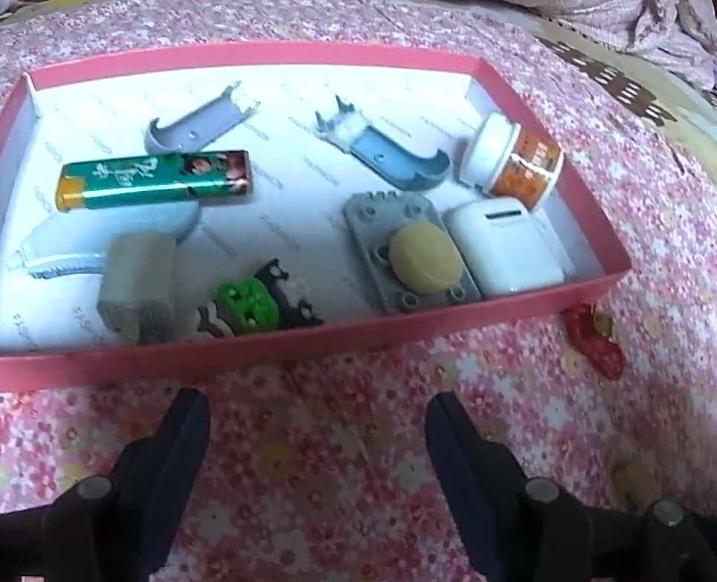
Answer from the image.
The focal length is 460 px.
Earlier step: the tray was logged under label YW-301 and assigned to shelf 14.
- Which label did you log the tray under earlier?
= The tray was logged under label YW-301.
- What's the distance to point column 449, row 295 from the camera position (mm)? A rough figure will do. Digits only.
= 179
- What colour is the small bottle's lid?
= White
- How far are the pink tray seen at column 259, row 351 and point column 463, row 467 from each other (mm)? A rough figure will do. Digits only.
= 76
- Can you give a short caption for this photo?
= Assorted small items in a shallow tray on floral fabric
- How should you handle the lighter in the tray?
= Grip gently, away from heat
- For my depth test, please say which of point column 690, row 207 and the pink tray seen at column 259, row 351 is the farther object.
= point column 690, row 207
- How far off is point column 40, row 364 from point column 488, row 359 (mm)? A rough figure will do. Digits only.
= 163
